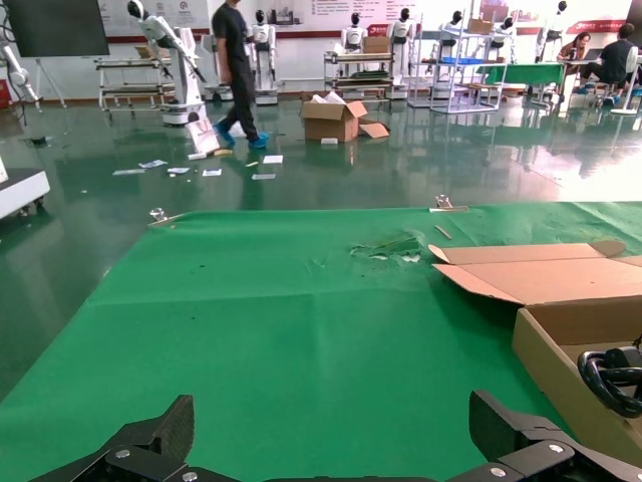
Q1. Determine whether the spot at pixel (444, 443) or the spot at pixel (586, 77) is closer to the camera.
A1. spot at pixel (444, 443)

Q2. Tell me the distance from the camera to the spot at pixel (435, 19). Measure in feet. Number only.
A2. 16.5

Q3. Between the spot at pixel (225, 35) and the spot at pixel (120, 143), which is further from where the shot was taken?
A3. spot at pixel (120, 143)

Q4. distance camera the spot at pixel (350, 129)
Measure in feet. Number only.
A4. 13.1

Q5. Find the real distance, not the image one, between the spot at pixel (444, 443) and the spot at pixel (350, 129). Measure in feet. Number only.
A5. 12.8

